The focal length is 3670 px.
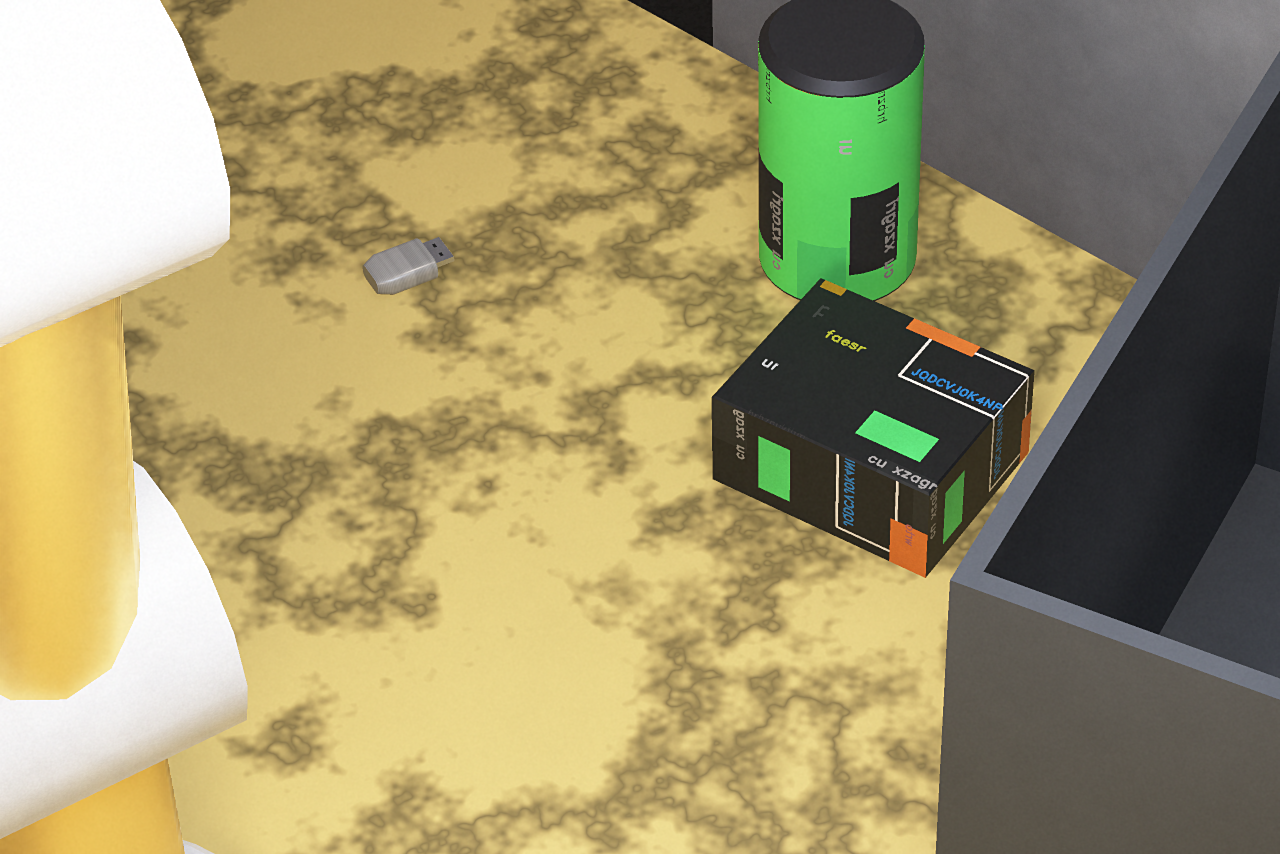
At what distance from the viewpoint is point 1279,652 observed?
1380mm

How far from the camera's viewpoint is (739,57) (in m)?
2.24

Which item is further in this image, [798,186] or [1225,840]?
[798,186]

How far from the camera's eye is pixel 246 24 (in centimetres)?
166.2

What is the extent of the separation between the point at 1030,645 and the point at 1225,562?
12.26 inches

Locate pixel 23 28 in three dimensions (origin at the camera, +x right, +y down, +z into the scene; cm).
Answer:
(-15.3, -9.9, 91.2)

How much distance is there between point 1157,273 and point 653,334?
345 mm

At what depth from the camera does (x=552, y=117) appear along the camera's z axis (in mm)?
1611

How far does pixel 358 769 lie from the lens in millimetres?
1356

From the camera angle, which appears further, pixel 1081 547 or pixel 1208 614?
pixel 1208 614

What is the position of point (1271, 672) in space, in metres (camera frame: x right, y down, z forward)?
(0.236, 0.092, 1.373)

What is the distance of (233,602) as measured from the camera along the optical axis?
4.643ft

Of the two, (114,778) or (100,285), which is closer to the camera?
(100,285)

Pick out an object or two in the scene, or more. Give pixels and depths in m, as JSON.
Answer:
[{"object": "can", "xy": [839, 145], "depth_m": 1.453}]

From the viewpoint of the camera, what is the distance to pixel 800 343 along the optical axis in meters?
1.44

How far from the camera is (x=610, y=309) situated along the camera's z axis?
1525 mm

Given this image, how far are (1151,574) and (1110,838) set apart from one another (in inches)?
7.74

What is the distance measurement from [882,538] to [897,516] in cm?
1.7
